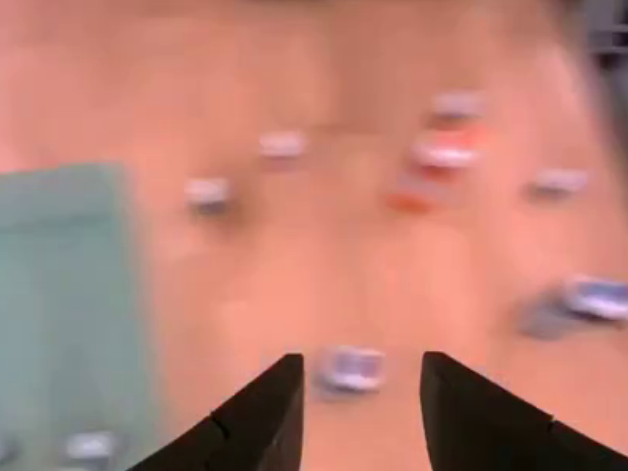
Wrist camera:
### The translucent teal tray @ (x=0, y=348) closer than 700 millimeters to the fingertips?
yep

